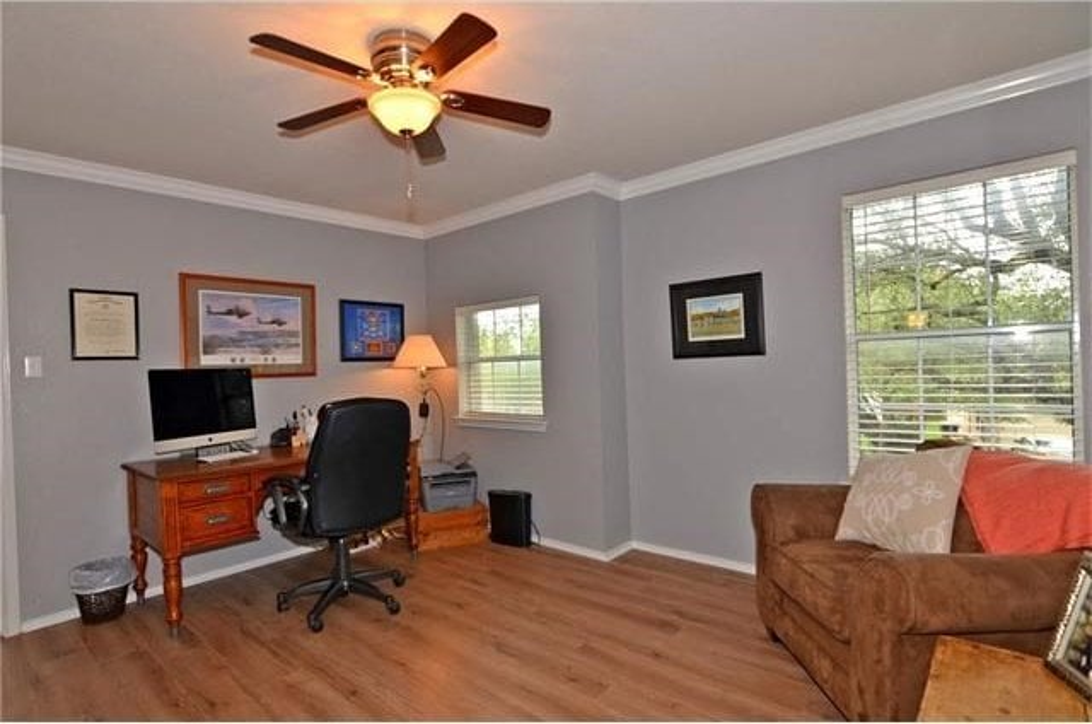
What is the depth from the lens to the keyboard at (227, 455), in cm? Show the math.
Opposite edges: (197, 460), (258, 450)
Actual span across the view ≈ 34.6 cm
Apparent span = √((258 − 197)² + (460 − 450)²) = 62 px
Focal length ≈ 560 px
Depth = focal length × actual span ÷ apparent span = 560 × 34.6 ÷ 62 = 312.5 cm
